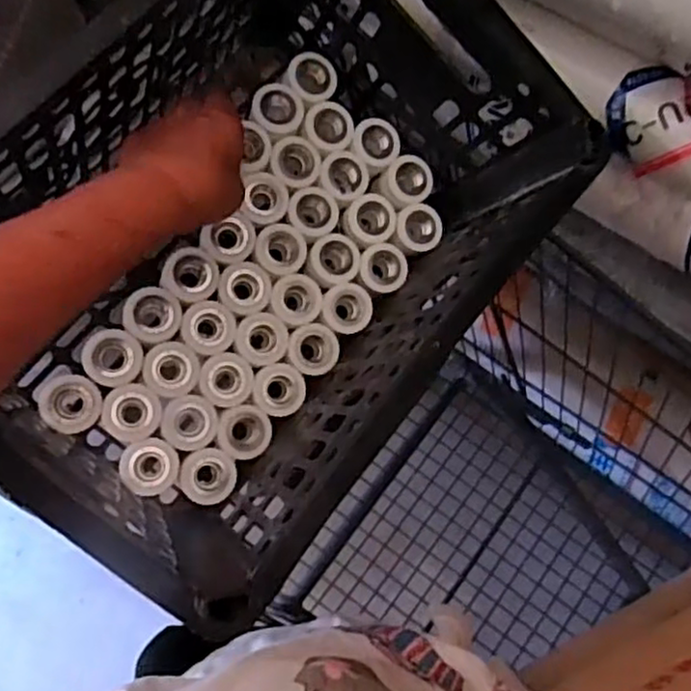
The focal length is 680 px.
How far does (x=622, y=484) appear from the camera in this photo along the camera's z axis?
0.867 m

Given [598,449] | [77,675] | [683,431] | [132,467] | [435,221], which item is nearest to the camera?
[77,675]

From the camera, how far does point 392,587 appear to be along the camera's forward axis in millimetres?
866

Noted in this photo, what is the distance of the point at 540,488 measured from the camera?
2.927 feet

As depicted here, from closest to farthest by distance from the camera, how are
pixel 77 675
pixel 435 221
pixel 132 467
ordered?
pixel 77 675 < pixel 132 467 < pixel 435 221

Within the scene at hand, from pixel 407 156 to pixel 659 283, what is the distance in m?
0.295

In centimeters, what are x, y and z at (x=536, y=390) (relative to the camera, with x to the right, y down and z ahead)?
(24.8, 5.8, 87.9)

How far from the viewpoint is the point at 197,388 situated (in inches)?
19.83

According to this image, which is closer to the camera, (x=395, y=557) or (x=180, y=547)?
(x=180, y=547)

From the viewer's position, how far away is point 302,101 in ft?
1.777

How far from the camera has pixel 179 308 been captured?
0.502m

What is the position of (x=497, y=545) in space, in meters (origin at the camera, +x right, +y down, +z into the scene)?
(0.196, 0.258, 0.871)

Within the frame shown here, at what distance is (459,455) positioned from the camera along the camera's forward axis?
0.932 m

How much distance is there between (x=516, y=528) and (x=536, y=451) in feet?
0.360

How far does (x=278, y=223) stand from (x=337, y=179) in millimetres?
62

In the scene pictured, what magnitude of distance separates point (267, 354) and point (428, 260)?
0.509ft

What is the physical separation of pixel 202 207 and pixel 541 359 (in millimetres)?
541

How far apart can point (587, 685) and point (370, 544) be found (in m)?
0.484

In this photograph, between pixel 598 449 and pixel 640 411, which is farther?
pixel 598 449

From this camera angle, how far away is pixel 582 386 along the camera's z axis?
792 mm

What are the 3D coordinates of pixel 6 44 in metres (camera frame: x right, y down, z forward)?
(-0.334, -0.296, 0.671)

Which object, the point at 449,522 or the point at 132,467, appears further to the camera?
the point at 449,522

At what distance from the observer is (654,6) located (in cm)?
44.9
